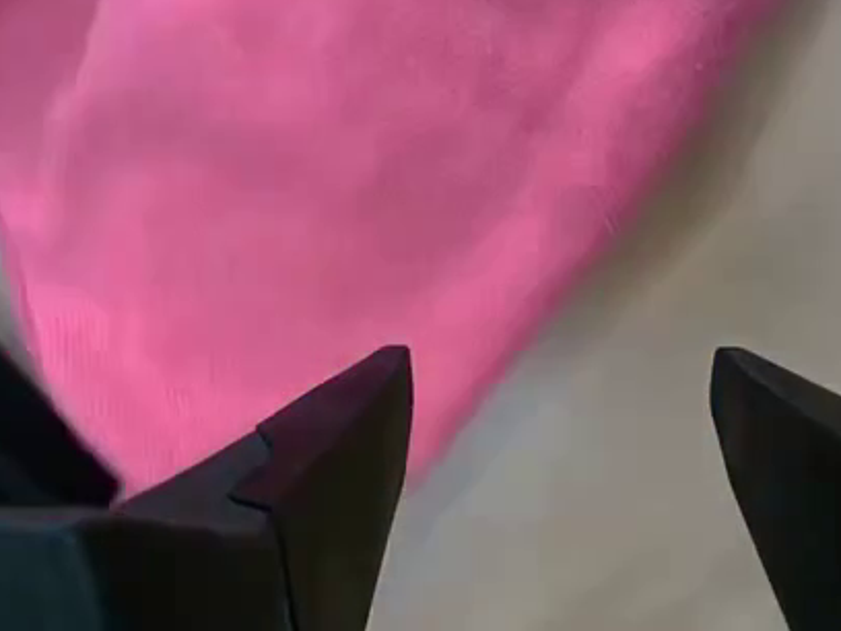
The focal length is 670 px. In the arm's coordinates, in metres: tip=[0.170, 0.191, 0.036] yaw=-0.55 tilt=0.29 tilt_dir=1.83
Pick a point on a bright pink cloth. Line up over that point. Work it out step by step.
Bright pink cloth: at (322, 118)
Going straight down, the gripper lands at: (595, 320)
Offset right in the image ≈ -0.060 m
Offset up in the image ≈ 0.045 m
Image right, in the arm's axes = (cos(yaw), sin(yaw)) = (cos(-0.55), sin(-0.55)) = (0.853, -0.523)
Image up, in the arm's axes = (-sin(yaw), cos(yaw)) = (0.523, 0.853)
Move = offset right × image right + offset up × image up = -0.060 × (0.853, -0.523) + 0.045 × (0.523, 0.853) = (-0.028, 0.070) m
Target = tip + move = (0.170, 0.191) + (-0.028, 0.070) = (0.142, 0.261) m
Distance to move = √((-0.028)² + 0.070²) = 0.075 m
Lined up before the move (within 0.02 m)? 0.075 ≥ 0.02, so no
